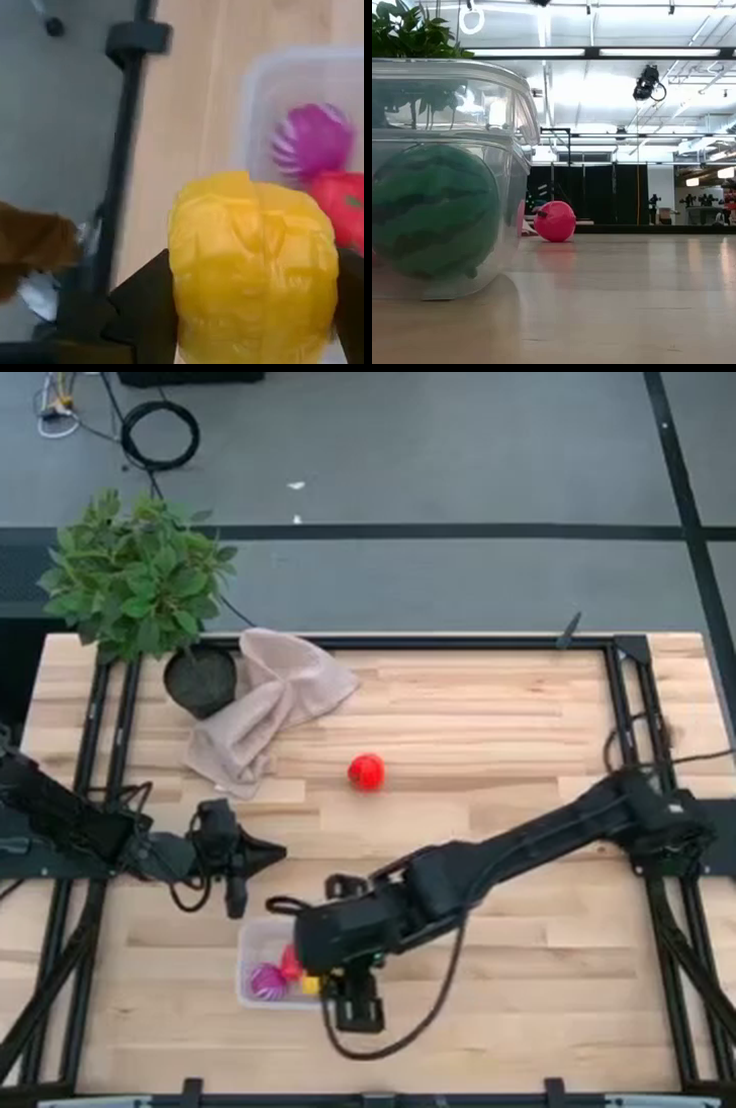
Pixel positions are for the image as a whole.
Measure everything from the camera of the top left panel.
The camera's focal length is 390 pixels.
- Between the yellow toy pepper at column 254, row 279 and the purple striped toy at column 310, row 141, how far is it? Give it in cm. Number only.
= 16.9
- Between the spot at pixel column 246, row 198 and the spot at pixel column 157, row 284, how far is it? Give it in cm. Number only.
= 2.8
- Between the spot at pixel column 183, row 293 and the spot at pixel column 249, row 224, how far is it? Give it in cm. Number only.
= 2.1
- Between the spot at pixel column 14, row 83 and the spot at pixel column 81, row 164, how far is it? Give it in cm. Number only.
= 43.7
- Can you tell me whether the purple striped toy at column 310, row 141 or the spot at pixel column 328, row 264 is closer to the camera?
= spot at pixel column 328, row 264
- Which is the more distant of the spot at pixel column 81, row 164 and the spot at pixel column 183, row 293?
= spot at pixel column 81, row 164
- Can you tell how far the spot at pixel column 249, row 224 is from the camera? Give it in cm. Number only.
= 8.4
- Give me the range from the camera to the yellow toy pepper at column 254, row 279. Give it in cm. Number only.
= 8.0
